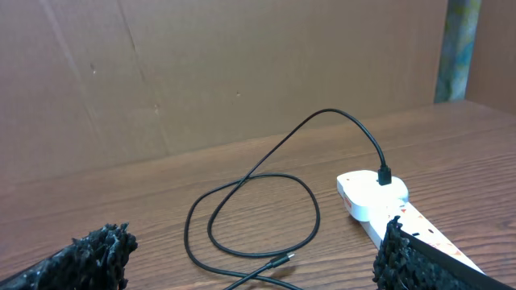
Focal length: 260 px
Relative to the end effector, the strip at (x=435, y=236) falls on the right.
Seen from the camera, the strip at (x=435, y=236) lies at a depth of 26.7 centimetres.
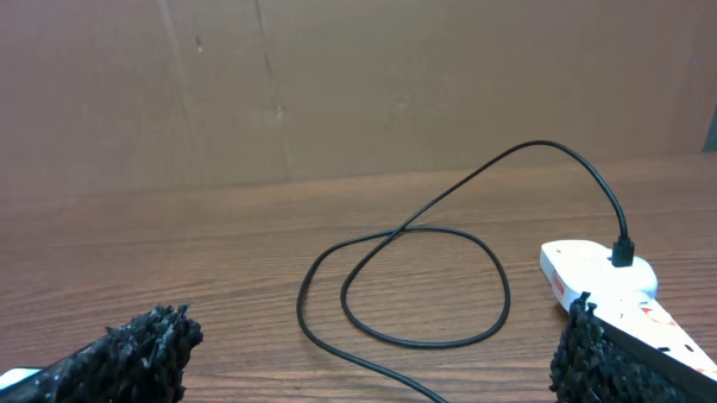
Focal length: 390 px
Relative to the end effector, the strip at (x=607, y=277) falls on the right.
Seen from the camera, the strip at (x=607, y=277) lies at a depth of 28.8 centimetres.
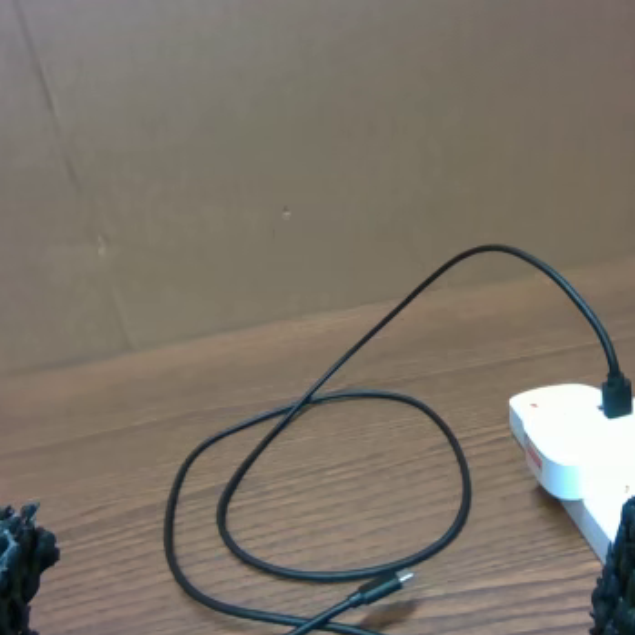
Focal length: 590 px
Relative to the end effector, the socket at (x=604, y=453) falls on the right.
Seen from the camera, the socket at (x=604, y=453) lies at a depth of 29.4 centimetres.
